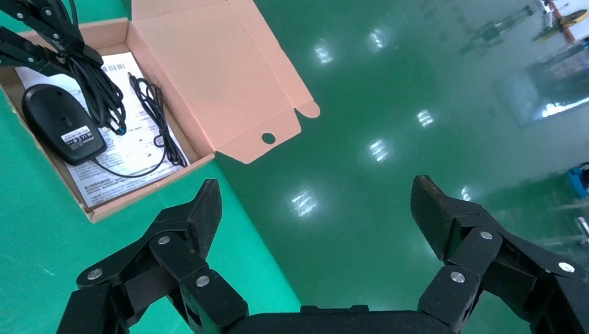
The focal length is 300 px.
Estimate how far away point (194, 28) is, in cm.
49.6
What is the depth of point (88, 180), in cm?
39.7
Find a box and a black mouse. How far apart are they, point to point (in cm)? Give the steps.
Box: pixel (201, 43), depth ≈ 49.4 cm
Black mouse: pixel (64, 129), depth ≈ 38.2 cm
Difference in the image plane ≈ 20.9 cm
Depth difference = 49.4 - 38.2 = 11.2 cm
Total distance = sqrt(difference in the image plane^2 + depth difference^2) = sqrt(20.9^2 + 11.2^2) = 23.7 cm
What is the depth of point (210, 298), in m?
0.076
